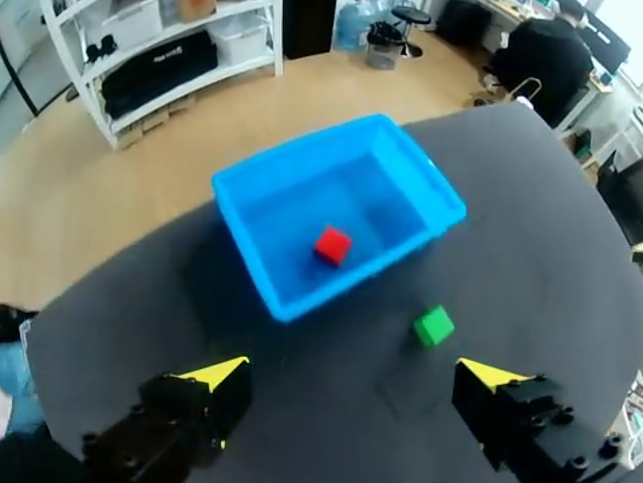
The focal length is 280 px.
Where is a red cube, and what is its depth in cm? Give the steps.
Pixel: (332, 247)
Edges: (325, 259), (341, 231)
Size in the image = sqrt((341 - 325)^2 + (259 - 231)^2) = 32 px
Physical size ≈ 3.4 cm
Depth = focal length * physical size / size in the image = 280 * 3.4 / 32 = 29.8 cm
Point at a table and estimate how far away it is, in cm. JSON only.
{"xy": [352, 369], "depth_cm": 28.3}
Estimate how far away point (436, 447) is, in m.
0.260
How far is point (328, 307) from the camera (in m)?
0.303
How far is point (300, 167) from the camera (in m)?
0.317
